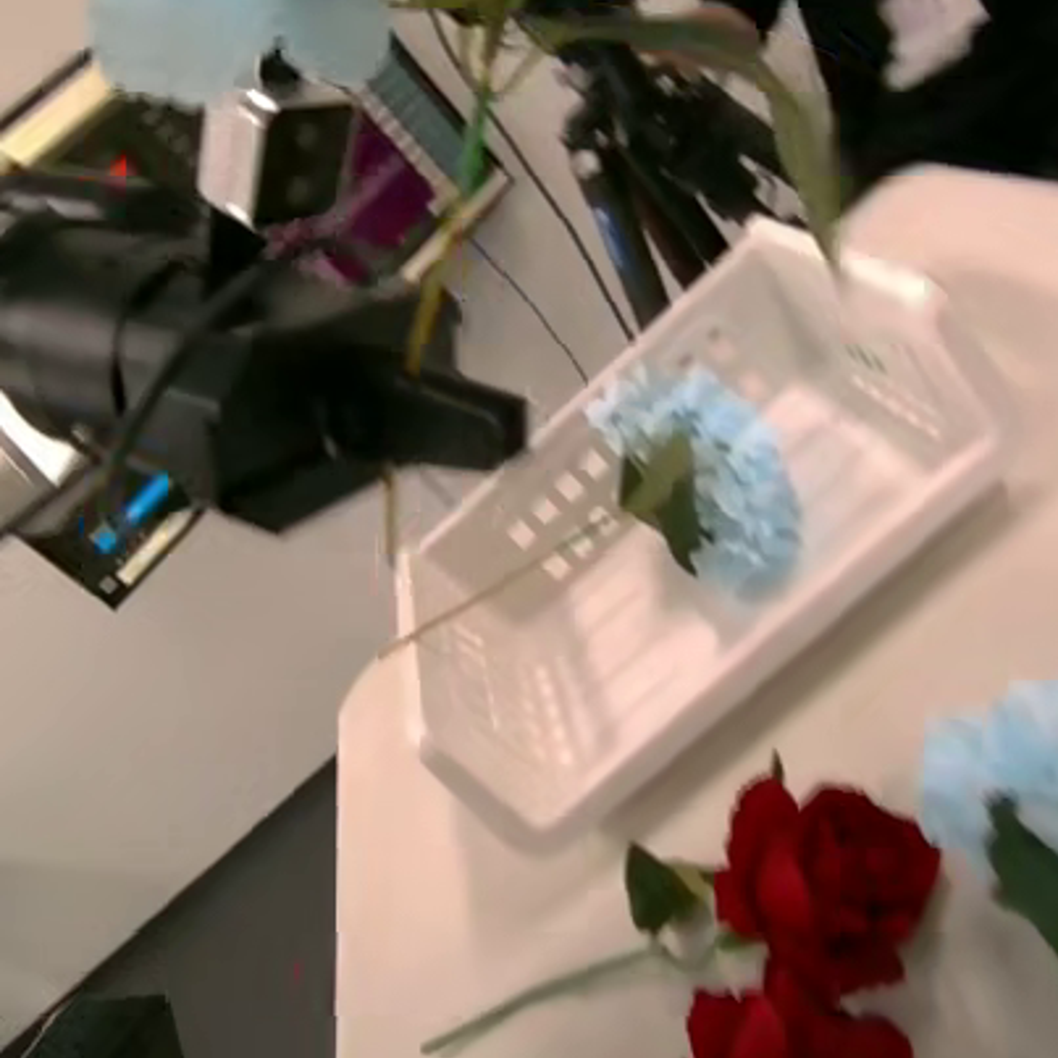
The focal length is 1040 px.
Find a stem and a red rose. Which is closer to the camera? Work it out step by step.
Stem: pixel (465, 1033), depth ≈ 55.9 cm
Red rose: pixel (833, 888), depth ≈ 39.2 cm
Depths: 39.2 < 55.9
Closer to the camera: red rose
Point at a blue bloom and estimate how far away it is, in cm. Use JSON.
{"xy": [749, 515], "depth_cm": 61.9}
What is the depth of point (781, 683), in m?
0.576
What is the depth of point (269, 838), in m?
2.660
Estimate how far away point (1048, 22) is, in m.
1.247
